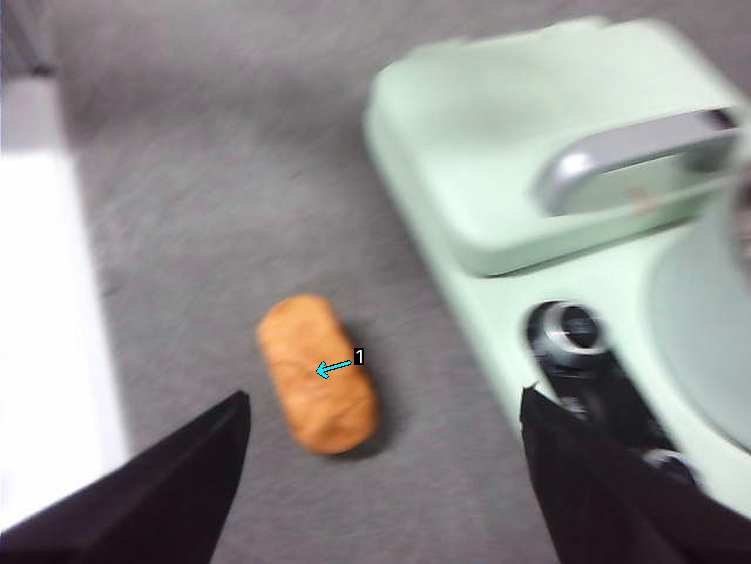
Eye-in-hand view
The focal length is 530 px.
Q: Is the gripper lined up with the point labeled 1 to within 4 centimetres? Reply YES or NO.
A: NO
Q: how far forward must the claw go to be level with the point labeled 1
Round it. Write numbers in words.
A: fifteen centimetres
